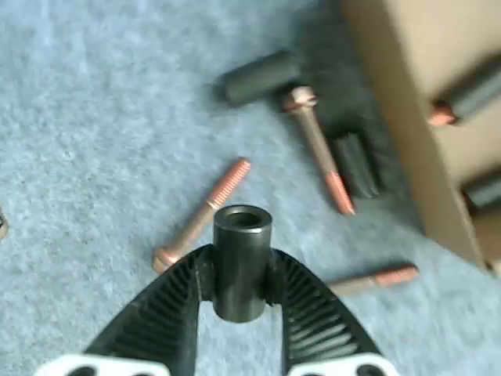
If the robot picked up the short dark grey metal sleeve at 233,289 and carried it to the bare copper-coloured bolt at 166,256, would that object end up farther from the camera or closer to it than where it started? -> farther
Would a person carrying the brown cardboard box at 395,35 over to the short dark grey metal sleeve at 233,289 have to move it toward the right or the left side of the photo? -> left
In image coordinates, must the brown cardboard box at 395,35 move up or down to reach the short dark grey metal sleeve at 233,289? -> down
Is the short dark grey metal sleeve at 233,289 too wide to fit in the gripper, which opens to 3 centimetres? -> no
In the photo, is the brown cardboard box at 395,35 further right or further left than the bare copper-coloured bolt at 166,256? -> right
